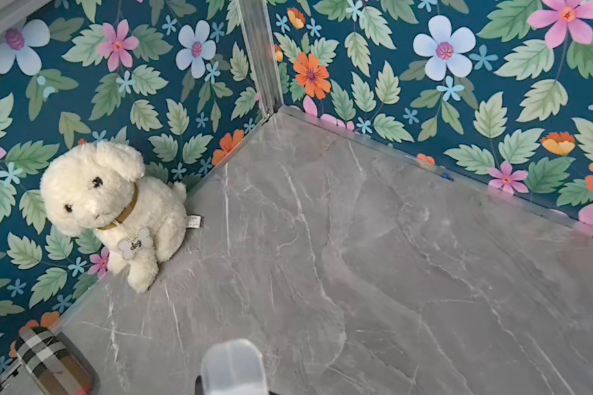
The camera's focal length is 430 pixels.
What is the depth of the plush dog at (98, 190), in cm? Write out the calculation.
Real span ≈ 22.5 cm
Edge pixels: (57, 158), (175, 250)
Apparent span = √((175 − 57)² + (250 − 158)²) = 150 px
Depth = focal length × real span / apparent span = 430 × 22.5 / 150 = 64.5 cm
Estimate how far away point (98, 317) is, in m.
0.710
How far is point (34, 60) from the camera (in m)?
0.576
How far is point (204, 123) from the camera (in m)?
0.842
